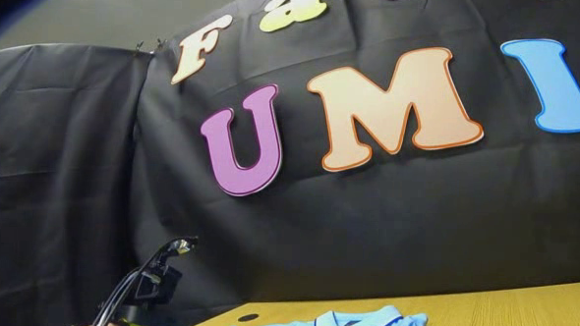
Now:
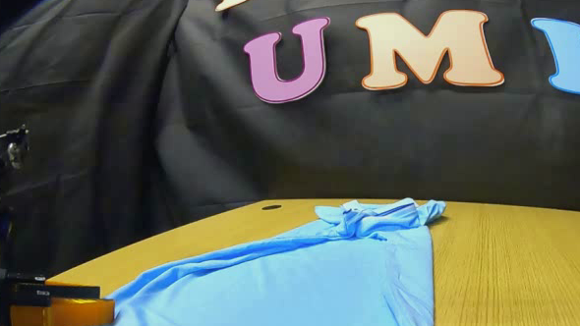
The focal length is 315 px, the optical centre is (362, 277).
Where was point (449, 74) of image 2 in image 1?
[419, 136]
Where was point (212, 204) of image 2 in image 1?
[197, 309]
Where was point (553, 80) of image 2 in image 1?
[540, 119]
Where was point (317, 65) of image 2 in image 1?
[272, 146]
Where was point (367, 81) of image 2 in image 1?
[328, 162]
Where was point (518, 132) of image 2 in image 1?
[510, 197]
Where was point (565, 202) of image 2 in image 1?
[577, 272]
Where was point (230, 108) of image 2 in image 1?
[197, 203]
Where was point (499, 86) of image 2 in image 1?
[479, 142]
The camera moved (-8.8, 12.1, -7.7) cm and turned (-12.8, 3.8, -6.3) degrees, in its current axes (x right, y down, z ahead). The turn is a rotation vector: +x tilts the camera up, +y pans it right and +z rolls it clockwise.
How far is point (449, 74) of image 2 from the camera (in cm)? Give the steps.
Same point in image 1: (419, 136)
Lens distortion: too large to triangulate
Estimated depth: about 58.7 cm
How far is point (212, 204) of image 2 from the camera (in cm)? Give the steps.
Same point in image 1: (197, 309)
Lens distortion: too large to triangulate
Estimated depth: about 94.0 cm
